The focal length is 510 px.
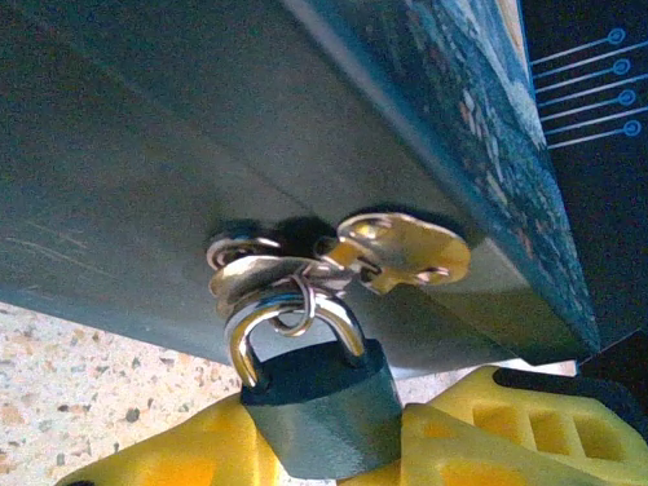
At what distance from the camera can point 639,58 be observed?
0.572m

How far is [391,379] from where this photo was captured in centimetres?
8.4

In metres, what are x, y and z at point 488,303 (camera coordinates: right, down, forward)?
(0.028, 0.010, 0.087)

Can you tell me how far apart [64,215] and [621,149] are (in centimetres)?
65.4

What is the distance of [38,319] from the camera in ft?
0.345

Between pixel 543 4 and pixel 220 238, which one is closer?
pixel 220 238

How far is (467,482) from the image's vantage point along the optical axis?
0.230 ft

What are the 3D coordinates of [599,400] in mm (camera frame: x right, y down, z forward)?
(65, 37, 117)

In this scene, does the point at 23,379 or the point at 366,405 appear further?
the point at 23,379

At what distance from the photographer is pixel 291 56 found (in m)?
0.041

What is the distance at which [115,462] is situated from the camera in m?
0.068

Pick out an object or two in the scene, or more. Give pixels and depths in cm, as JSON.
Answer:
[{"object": "metal latch fittings", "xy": [300, 268], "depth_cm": 6.9}, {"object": "painted tin", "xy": [105, 119], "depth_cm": 4.7}, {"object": "padlock", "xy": [324, 406], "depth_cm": 7.8}]

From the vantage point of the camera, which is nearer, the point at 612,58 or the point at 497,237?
the point at 497,237

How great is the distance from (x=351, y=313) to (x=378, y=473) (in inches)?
1.39

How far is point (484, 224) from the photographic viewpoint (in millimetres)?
64

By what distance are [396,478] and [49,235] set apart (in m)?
0.067

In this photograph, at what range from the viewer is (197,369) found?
0.137 m
